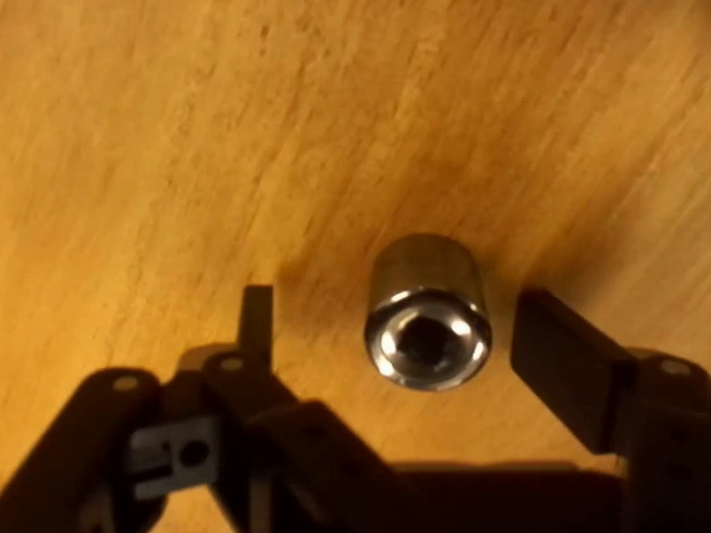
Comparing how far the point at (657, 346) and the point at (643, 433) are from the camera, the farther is the point at (657, 346).
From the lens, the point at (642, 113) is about 14.5 cm away.
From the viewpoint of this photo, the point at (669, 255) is 15.9 cm away.
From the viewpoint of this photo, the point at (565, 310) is 15.5 cm away.
